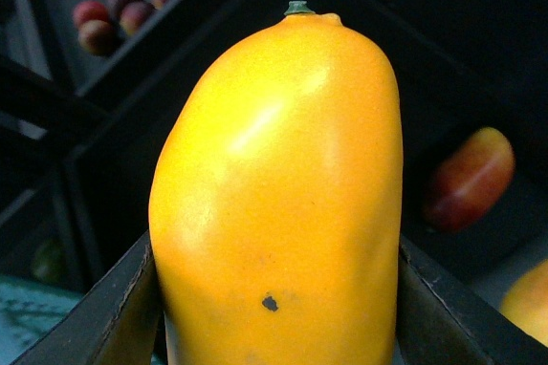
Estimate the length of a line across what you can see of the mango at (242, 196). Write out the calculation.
Actual size ≈ 5.4 cm
Endpoints: (150, 196), (401, 196)
Size in the image = 401 - 150 = 251 px
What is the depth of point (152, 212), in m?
0.085
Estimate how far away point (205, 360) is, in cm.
7.9
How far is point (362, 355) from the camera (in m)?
0.076
